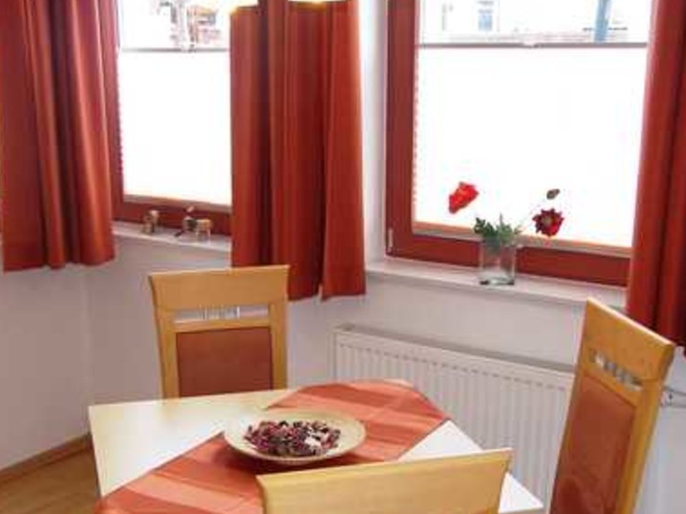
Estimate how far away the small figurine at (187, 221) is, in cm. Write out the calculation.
Edges: (192, 205), (181, 237)
Real size ≈ 12.4 cm
Size in the image = √((192 - 181)² + (237 - 205)²) = 34 px
Focal length ≈ 1040 px
Distance = focal length × real size / size in the image = 1040 × 12.4 / 34 = 379.3 cm
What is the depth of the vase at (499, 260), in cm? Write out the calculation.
Edges: (493, 241), (493, 286)
Real size ≈ 13.5 cm
Size in the image = 286 - 241 = 45 px
Distance = focal length × real size / size in the image = 1040 × 13.5 / 45 = 312.0 cm
